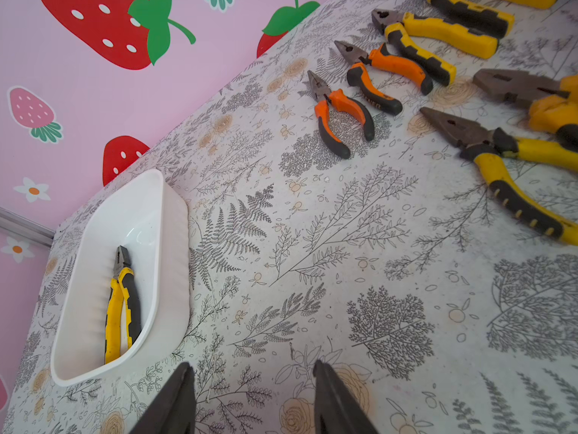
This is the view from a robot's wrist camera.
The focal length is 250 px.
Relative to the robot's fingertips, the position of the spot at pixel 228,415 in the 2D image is lower.
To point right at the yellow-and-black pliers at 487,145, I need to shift 0.181 m to the right and 0.051 m up.
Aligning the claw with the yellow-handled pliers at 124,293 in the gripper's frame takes 0.181 m to the left and 0.137 m down.
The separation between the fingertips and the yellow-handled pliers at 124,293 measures 0.303 m.
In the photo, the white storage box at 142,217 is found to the left of the gripper.
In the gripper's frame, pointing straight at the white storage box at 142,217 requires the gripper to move down.
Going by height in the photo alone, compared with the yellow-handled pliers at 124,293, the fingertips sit lower.
